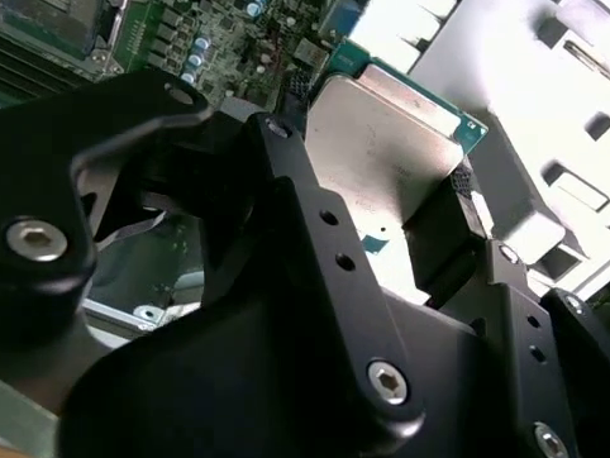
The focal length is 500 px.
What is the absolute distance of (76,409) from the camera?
0.059 metres

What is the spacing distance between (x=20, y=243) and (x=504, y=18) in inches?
13.29

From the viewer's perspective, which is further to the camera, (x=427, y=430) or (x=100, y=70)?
(x=100, y=70)

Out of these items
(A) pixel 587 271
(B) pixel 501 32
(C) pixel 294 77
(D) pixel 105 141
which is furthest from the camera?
(A) pixel 587 271

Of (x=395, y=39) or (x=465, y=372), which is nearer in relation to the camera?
(x=465, y=372)

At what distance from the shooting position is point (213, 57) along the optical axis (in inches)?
13.31

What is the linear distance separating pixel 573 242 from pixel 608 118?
101 millimetres

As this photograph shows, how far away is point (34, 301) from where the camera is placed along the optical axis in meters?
0.062

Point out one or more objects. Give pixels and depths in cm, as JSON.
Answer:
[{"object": "cpu", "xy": [386, 141], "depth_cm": 14.5}]

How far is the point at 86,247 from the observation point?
0.223 feet

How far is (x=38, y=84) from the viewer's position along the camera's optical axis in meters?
0.353

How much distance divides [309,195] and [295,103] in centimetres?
4.9

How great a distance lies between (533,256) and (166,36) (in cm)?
25.9

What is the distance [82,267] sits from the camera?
0.065 metres

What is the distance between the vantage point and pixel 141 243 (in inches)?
12.19

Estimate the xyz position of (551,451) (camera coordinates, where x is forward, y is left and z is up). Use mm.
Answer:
(72, -37, -34)

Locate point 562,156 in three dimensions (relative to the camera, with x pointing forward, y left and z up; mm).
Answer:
(383, -201, 57)

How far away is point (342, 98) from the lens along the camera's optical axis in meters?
0.139
